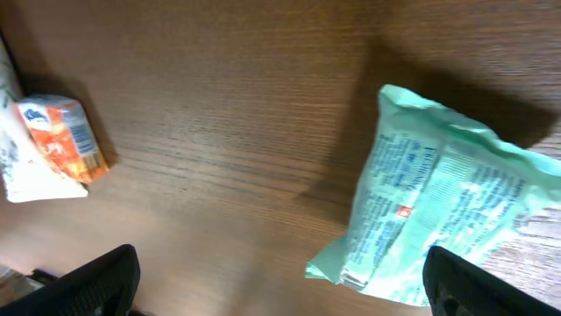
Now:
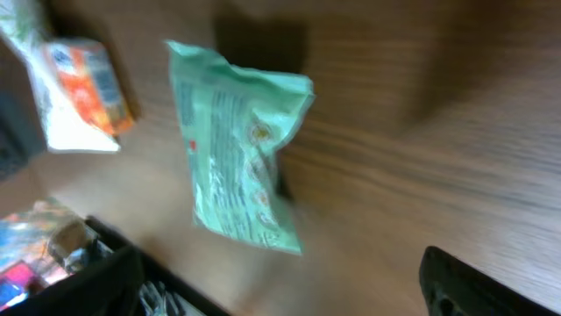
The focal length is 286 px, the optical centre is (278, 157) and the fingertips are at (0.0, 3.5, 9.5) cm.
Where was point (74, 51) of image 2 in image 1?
[49, 109]
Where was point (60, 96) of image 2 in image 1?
[29, 150]
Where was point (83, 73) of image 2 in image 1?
[59, 128]
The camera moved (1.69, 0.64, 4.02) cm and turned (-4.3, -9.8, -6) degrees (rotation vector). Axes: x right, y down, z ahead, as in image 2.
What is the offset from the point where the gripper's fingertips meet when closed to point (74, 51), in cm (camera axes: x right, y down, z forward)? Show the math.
Same point in image 1: (49, 109)
Lens distortion: small
Corrected for the turn = (49, 109) rotated by (4.3, 9.8, 6) degrees = (124, 74)
Shift in x = 124 - 74 = 50 px
Pixels from centre = 124 - 278 = -154 px
Depth = (focal length * move right - pixels from centre * move ahead) / shift = (286 * 1.69 - (-154) * 4.02) / 50 = (483.34 - (-619.08)) / 50 = 1102.42 / 50 = 22.0 cm
Right of the camera ~ -15.9 cm
Down from the camera ~ -8.3 cm
Offset = (right, down, depth) - fingertips = (-15.9, -8.3, 22.0) - (0.0, 3.5, 9.5) = (-15.9, -11.8, 12.5) cm
Between the fingers? no
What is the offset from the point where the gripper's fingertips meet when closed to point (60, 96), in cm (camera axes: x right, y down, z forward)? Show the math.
Same point in image 1: (29, 150)
Lens distortion: small
Corrected for the turn = (29, 150) rotated by (4.3, 9.8, 6) degrees = (106, 110)
Shift in x = 106 - 60 = 46 px
Pixels from centre = 106 - 278 = -172 px
Depth = (focal length * move right - pixels from centre * move ahead) / shift = (286 * 1.69 - (-172) * 4.02) / 46 = (483.34 - (-691.44)) / 46 = 1174.78 / 46 = 25.5 cm
Right of the camera ~ -19.8 cm
Down from the camera ~ -5.5 cm
Offset = (right, down, depth) - fingertips = (-19.8, -5.5, 25.5) - (0.0, 3.5, 9.5) = (-19.8, -9.0, 16.0) cm
Between the fingers? no
